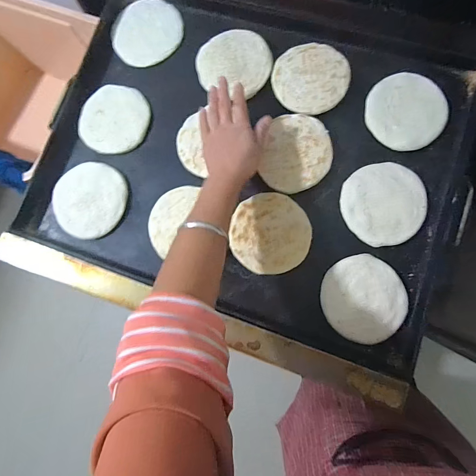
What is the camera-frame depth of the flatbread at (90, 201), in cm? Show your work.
Opposite edges: (89, 162), (89, 240)
Physical size across the view ~ 13.4 cm
Size in the image = 240 - 162 = 78 px
Focal length ~ 320 px
Distance = focal length * physical size / size in the image = 320 * 13.4 / 78 = 55.0 cm
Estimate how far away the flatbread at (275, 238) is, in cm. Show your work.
Opposite edges: (228, 232), (312, 232)
Physical size across the view ~ 13.3 cm
Size in the image = 312 - 228 = 84 px
Distance = focal length * physical size / size in the image = 320 * 13.3 / 84 = 50.7 cm
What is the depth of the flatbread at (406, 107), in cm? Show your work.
Opposite edges: (364, 111), (449, 111)
Physical size across the view ~ 13.7 cm
Size in the image = 449 - 364 = 85 px
Distance = focal length * physical size / size in the image = 320 * 13.7 / 85 = 51.6 cm
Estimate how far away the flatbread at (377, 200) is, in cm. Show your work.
Opposite edges: (339, 205), (427, 205)
Physical size across the view ~ 13.9 cm
Size in the image = 427 - 339 = 88 px
Distance = focal length * physical size / size in the image = 320 * 13.9 / 88 = 50.5 cm
